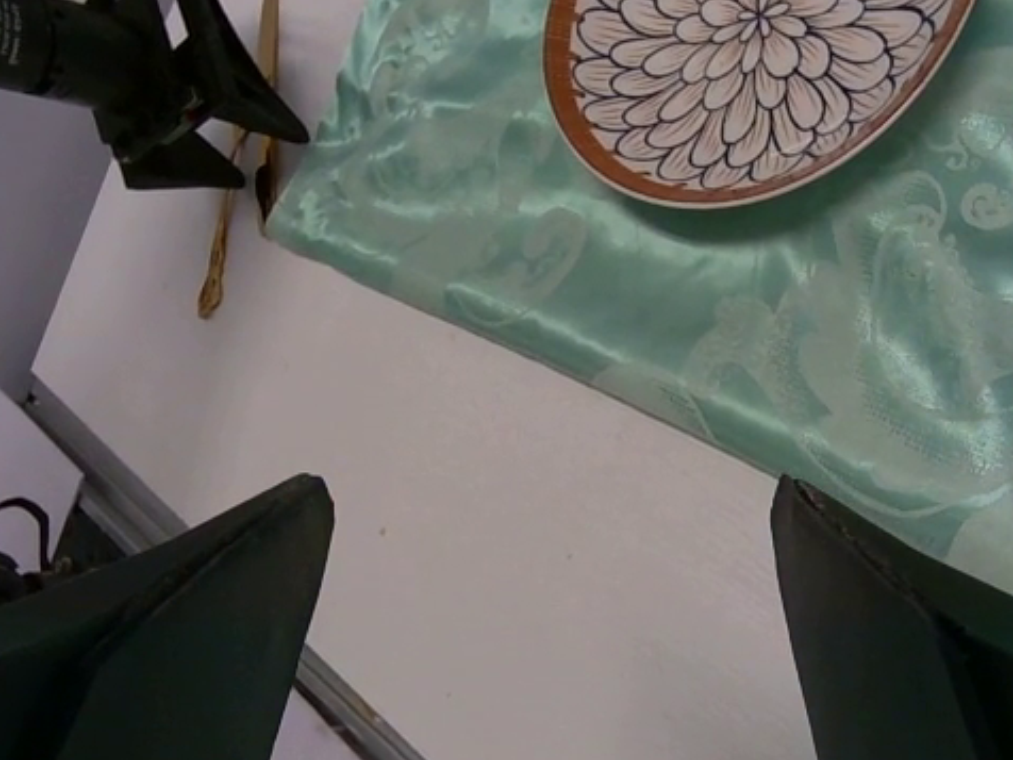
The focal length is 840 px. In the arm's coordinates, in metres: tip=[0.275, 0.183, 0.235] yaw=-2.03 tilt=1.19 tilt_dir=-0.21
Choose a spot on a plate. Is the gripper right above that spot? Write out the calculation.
Plate: pixel (743, 30)
Going straight down, the gripper lands at: (863, 553)
Gap right in the image ≈ -0.033 m
Gap up in the image ≈ 0.241 m
Image right, in the arm's axes = (cos(yaw), sin(yaw)) = (cos(-2.03), sin(-2.03)) = (-0.443, -0.896)
Image up, in the arm's axes = (-sin(yaw), cos(yaw)) = (0.896, -0.443)
Move = gap right * image right + gap up * image up = -0.033 * (-0.443, -0.896) + 0.241 * (0.896, -0.443) = (0.231, -0.077) m
New position = tip + move = (0.275, 0.183) + (0.231, -0.077) = (0.506, 0.106) m
Distance to move = sqrt(0.231^2 + (-0.077)^2) = 0.243 m
Lined up (within 0.02 m)? 0.243 >= 0.02, so no
